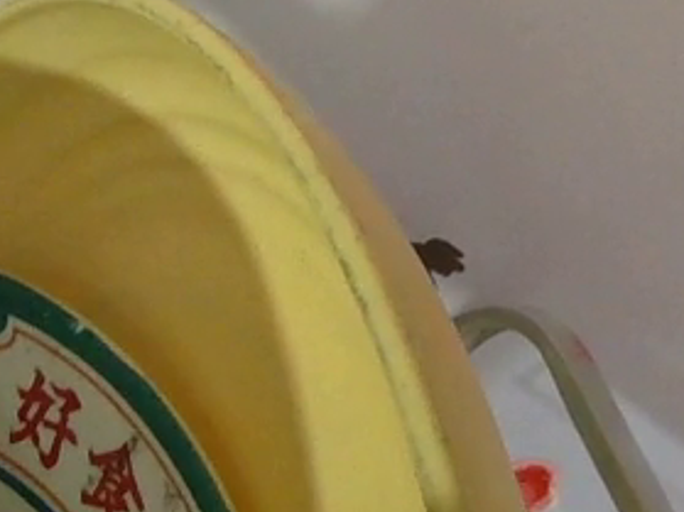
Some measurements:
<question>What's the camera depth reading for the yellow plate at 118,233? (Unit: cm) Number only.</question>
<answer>15.2</answer>
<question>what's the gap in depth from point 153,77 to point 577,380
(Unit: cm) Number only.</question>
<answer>19.5</answer>
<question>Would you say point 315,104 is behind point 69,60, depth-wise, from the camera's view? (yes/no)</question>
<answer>yes</answer>
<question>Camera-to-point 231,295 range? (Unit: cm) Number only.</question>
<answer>13.5</answer>
